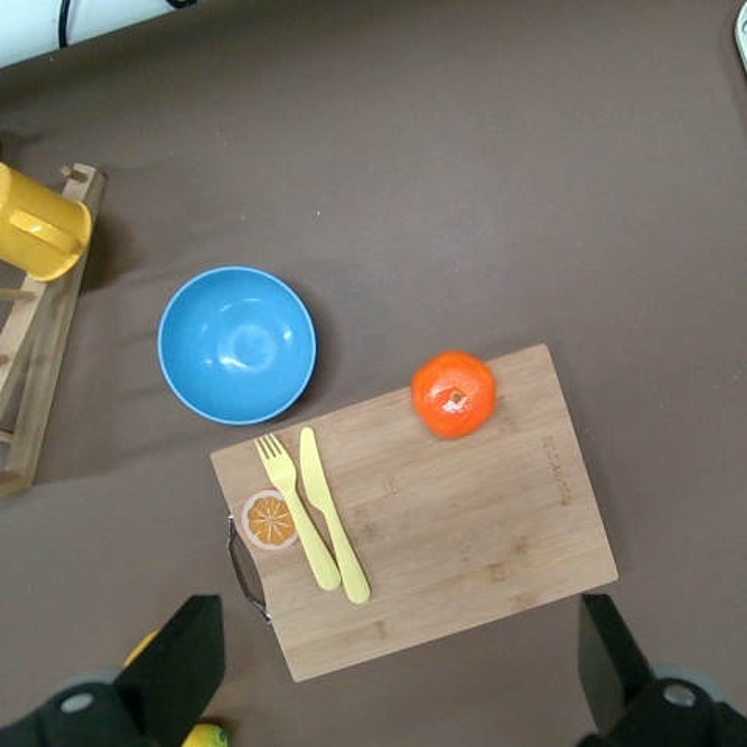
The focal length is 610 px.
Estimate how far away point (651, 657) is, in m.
0.590
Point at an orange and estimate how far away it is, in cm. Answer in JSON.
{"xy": [455, 389], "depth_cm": 49.8}
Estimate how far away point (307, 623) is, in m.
0.570
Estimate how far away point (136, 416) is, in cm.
56.7
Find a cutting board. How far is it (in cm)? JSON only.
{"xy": [475, 529], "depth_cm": 56.6}
